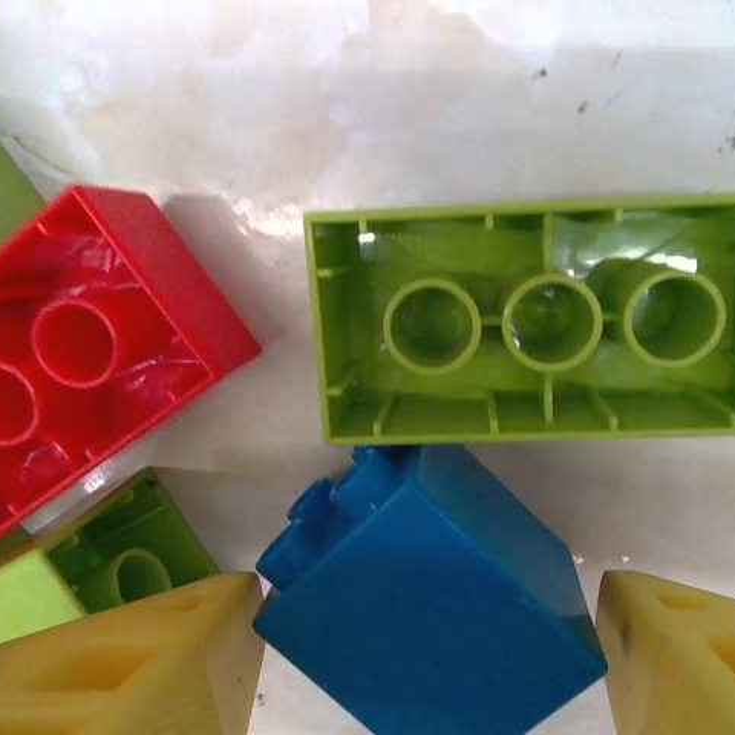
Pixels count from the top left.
If the upside-down lime brick at <558, 322> were shoved sideways into the blue brick at <427, 590>, which side of the upside-down lime brick at <558, 322> would take the hit, right or left, as the camera sees it?
Answer:
left
Suppose the image were accidentally flipped horizontally. Would the red brick at <62, 368> then show up to the right or left of the upside-down lime brick at <558, 322>?
Answer:
right
Which side of the blue brick at <427, 590> is the red brick at <62, 368> on, right or left?
Answer:
left
To drag a selection box from the center of the blue brick at <427, 590> to the center of the red brick at <62, 368> in top-origin pixel coordinates, would the y displacement be positive or negative?
Answer:
negative
